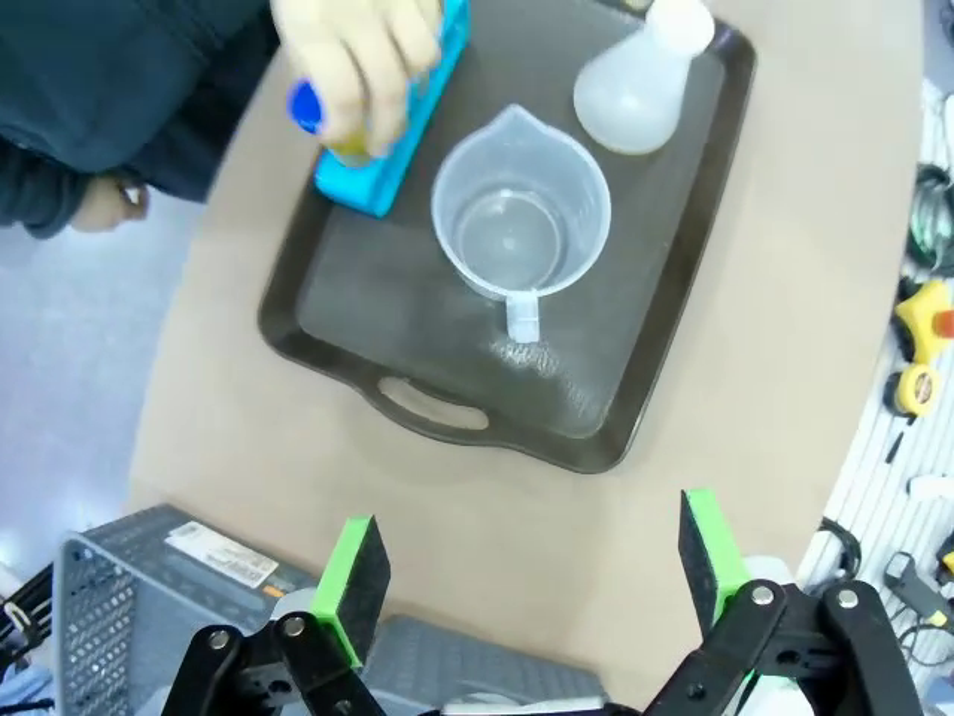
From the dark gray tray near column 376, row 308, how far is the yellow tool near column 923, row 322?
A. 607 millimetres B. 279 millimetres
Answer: A
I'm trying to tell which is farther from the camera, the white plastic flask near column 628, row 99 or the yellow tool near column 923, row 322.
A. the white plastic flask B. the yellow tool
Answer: B
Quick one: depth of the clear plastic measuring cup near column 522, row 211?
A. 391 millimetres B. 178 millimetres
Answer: A
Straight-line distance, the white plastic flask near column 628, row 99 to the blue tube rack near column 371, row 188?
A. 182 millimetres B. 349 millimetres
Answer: A
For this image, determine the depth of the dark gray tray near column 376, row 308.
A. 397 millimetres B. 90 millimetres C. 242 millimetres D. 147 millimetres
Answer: A
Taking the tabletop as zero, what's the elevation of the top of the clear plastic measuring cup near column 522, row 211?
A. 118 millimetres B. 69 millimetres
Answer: A
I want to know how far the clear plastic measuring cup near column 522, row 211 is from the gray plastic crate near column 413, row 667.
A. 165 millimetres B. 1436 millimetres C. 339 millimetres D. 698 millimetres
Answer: C
